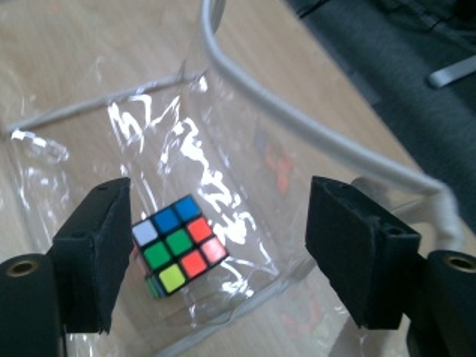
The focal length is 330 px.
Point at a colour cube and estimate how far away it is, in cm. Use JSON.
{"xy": [180, 248], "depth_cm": 23.6}
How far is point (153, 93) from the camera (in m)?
0.350
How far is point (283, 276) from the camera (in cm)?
29.8
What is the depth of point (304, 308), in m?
0.292
